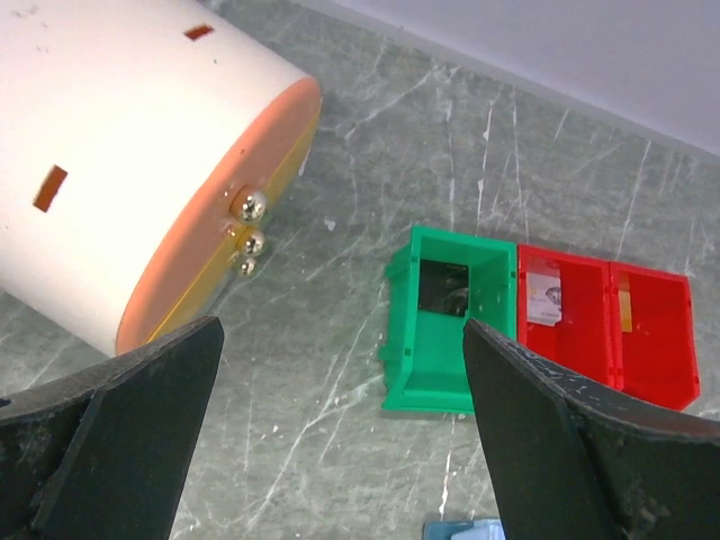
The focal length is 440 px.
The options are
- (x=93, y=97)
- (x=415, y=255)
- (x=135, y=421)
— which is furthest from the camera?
(x=415, y=255)

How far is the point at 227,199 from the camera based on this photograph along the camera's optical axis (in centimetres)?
23.7

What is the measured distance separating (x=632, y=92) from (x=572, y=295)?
1.053 feet

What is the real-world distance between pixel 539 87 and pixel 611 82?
9.5cm

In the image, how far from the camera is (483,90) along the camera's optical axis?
0.59m

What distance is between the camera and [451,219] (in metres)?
0.54

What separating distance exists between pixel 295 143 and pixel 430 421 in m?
0.33

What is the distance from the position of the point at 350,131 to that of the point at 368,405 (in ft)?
1.04

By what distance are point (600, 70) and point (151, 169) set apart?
2.015 feet

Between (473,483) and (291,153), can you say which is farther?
(473,483)

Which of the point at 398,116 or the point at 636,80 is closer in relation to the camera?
the point at 398,116

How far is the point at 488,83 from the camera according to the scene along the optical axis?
1.965 feet

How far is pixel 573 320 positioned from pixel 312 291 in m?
0.31

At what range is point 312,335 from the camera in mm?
465

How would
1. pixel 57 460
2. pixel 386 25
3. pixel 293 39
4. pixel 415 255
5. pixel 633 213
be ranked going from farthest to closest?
pixel 633 213, pixel 386 25, pixel 293 39, pixel 415 255, pixel 57 460

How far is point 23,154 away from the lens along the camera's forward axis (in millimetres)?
197

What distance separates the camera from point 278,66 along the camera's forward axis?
0.808 feet

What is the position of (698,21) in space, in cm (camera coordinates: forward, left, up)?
(49.8, -38.7, 28.6)

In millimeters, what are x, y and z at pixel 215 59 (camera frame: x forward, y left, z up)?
(229, 75, 112)

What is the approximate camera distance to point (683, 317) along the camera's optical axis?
1.699 feet

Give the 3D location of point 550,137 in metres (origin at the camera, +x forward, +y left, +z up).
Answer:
(0.611, -0.268, 0.189)

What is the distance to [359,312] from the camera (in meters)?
0.48

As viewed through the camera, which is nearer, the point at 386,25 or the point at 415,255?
the point at 415,255
